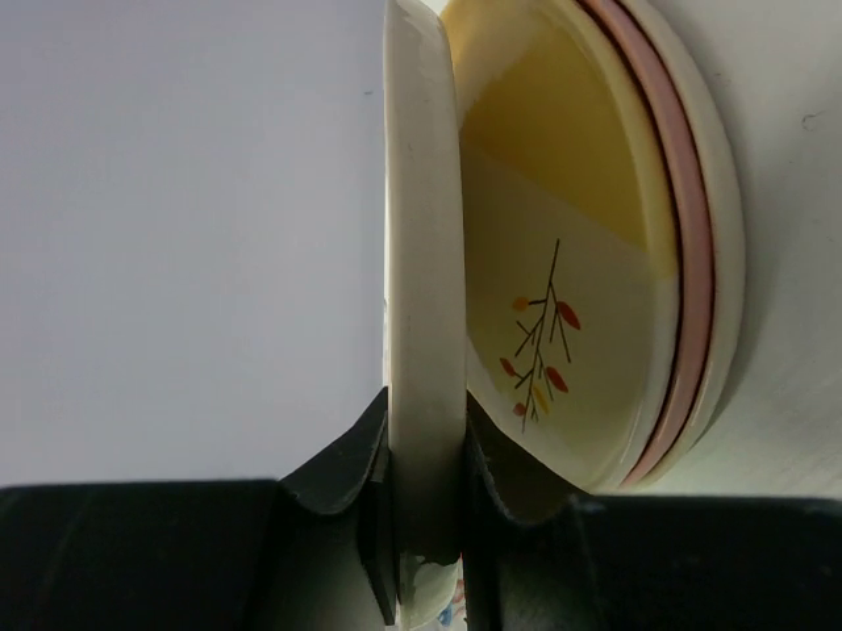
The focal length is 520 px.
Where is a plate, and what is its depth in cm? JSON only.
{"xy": [425, 327], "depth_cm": 10.1}
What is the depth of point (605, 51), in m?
0.126
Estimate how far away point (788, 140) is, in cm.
12.0
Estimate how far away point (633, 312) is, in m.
0.129
